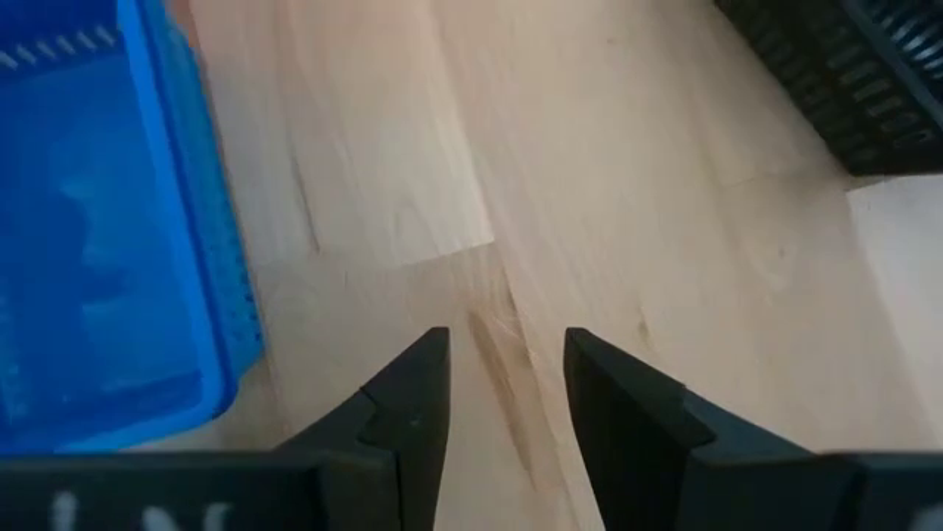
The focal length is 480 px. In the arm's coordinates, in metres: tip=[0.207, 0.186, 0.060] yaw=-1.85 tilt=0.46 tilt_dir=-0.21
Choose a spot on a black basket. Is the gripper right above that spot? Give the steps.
Black basket: pixel (849, 52)
Going straight down, the gripper lands at: (504, 335)
Offset right in the image: about 0.111 m
Offset up in the image: about 0.093 m
Image right, in the arm's axes = (cos(yaw), sin(yaw)) = (cos(-1.85), sin(-1.85)) = (-0.276, -0.961)
Image up, in the arm's axes = (-sin(yaw), cos(yaw)) = (0.961, -0.276)
Move = offset right * image right + offset up * image up = 0.111 * (-0.276, -0.961) + 0.093 * (0.961, -0.276) = (0.059, -0.132) m
New position = tip + move = (0.207, 0.186) + (0.059, -0.132) = (0.266, 0.054) m
Distance to move = sqrt(0.059^2 + (-0.132)^2) = 0.145 m
Lined up (within 0.02 m)? 0.145 >= 0.02, so no
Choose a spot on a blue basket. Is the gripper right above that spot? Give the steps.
Blue basket: pixel (133, 334)
Going straight down, the gripper lands at: (504, 335)
Offset right in the image: about -0.141 m
Offset up in the image: about 0.000 m
Image right, in the arm's axes = (cos(yaw), sin(yaw)) = (cos(-1.85), sin(-1.85)) = (-0.276, -0.961)
Image up, in the arm's axes = (-sin(yaw), cos(yaw)) = (0.961, -0.276)
Move = offset right * image right + offset up * image up = -0.141 * (-0.276, -0.961) + 0.000 * (0.961, -0.276) = (0.039, 0.136) m
New position = tip + move = (0.207, 0.186) + (0.039, 0.136) = (0.246, 0.322) m
Distance to move = sqrt(0.039^2 + 0.136^2) = 0.141 m
Lined up (within 0.02 m)? 0.141 >= 0.02, so no
